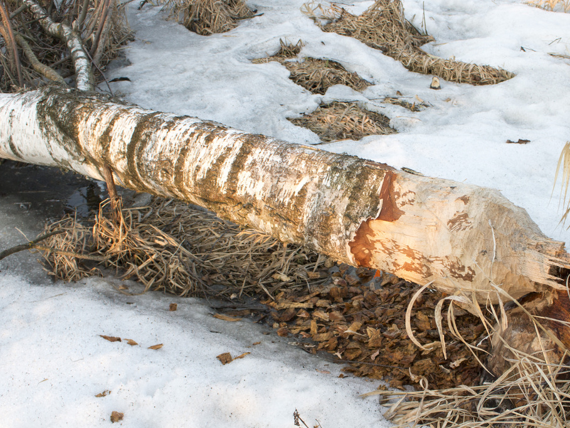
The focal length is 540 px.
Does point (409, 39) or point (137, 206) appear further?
point (409, 39)

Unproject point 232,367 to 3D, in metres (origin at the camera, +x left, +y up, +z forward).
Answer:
(0.18, -0.56, 1.96)

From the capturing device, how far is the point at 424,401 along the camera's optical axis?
1686mm

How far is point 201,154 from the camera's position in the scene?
7.23ft

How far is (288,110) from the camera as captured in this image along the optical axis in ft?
12.6

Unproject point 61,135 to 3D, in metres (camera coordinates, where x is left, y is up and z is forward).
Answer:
(0.98, 0.34, 2.62)

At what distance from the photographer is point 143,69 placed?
14.5 feet

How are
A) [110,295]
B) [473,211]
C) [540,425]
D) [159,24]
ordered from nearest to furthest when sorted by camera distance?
[540,425], [473,211], [110,295], [159,24]

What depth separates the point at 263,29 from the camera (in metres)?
5.06

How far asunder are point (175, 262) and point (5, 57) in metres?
2.34

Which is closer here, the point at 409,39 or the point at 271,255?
the point at 271,255

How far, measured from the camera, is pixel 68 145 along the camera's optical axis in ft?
8.58

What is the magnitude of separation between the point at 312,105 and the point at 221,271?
1740 mm

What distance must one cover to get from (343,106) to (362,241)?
2.19m

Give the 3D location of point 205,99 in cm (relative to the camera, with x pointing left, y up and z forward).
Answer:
(52, 77, 389)

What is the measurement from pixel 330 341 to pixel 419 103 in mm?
2312

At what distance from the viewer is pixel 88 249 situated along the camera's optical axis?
105 inches

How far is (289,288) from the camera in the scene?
2.50 metres

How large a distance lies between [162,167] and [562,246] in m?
1.56

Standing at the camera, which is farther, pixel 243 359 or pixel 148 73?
pixel 148 73

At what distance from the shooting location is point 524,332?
165cm

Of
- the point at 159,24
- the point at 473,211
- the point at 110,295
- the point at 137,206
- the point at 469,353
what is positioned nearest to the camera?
the point at 473,211

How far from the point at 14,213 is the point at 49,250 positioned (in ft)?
2.04
